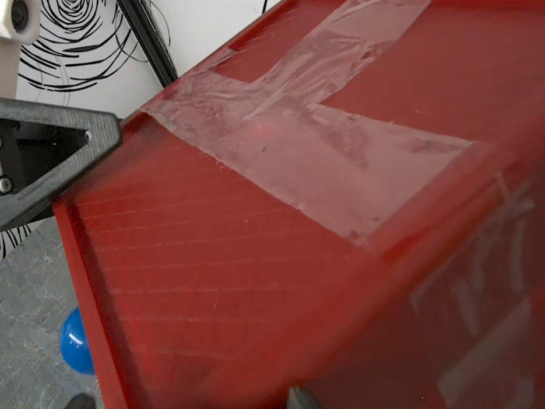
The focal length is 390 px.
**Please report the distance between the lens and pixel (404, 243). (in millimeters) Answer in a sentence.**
I'd estimate 111 millimetres.

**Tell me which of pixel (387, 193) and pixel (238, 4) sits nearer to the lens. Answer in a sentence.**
Pixel (387, 193) is nearer.

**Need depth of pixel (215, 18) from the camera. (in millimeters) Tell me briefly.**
627 millimetres or so.

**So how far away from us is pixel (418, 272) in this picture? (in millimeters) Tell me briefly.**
Looks like 108 millimetres.

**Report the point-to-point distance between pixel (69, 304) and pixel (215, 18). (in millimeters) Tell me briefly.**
Estimated: 468 millimetres.

